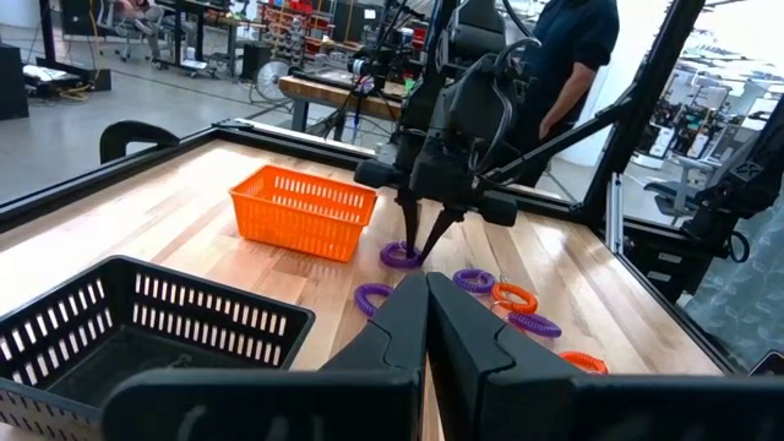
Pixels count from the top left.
Vertical direction in the photo, the orange basket at 303,213 to the purple keychain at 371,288: down.
For the orange basket at 303,213 to line up with the gripper, a person would need to move it in this view to the right.
If the robot picked up the black basket at 137,317, it would carry it to the orange basket at 303,213 by moving it to the right in the frame.
The purple keychain, when compared with the black basket at 137,317 in the photo, sits on the right.
The way the orange basket at 303,213 must go, vertically in the frame, to land at the black basket at 137,317 is down.
